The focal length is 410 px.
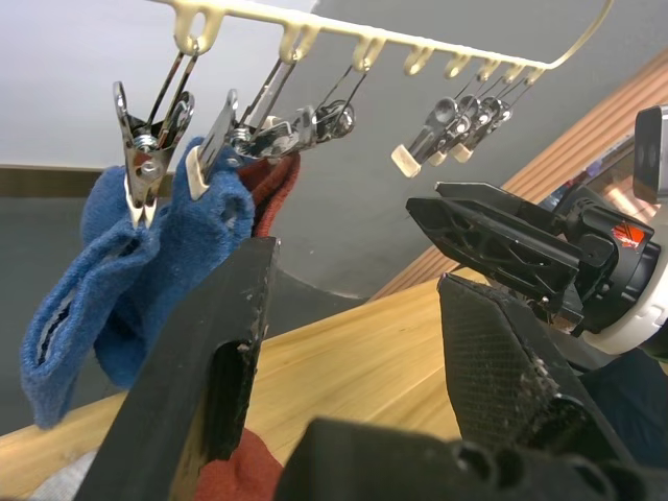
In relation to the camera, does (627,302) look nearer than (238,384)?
No

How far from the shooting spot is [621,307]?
0.586 ft

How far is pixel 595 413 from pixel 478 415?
21 millimetres

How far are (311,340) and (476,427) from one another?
0.315m

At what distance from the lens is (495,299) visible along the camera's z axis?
83mm

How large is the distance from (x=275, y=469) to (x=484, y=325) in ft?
0.842

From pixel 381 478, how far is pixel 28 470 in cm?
28.5

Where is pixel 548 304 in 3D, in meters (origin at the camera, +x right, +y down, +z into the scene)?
(0.094, 0.023, 0.179)

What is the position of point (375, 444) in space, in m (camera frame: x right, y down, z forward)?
(0.005, 0.020, 0.043)

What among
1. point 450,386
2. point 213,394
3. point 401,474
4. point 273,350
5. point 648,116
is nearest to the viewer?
point 401,474

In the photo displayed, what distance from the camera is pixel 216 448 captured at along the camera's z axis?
69 millimetres

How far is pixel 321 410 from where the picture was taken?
13.31 inches

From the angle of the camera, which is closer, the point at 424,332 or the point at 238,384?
the point at 238,384

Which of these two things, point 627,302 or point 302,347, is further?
point 302,347

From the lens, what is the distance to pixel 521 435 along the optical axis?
0.065 m

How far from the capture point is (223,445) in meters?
0.069

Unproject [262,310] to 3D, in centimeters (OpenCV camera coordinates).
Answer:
(-1.2, 1.0, 7.0)

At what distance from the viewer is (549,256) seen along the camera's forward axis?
0.570ft

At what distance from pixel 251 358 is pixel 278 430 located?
275 millimetres

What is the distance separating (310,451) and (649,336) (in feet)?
0.630

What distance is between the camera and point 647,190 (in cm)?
16.8

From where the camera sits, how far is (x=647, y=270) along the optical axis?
17.5 cm

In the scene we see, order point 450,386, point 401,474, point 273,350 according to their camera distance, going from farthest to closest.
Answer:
point 273,350
point 450,386
point 401,474
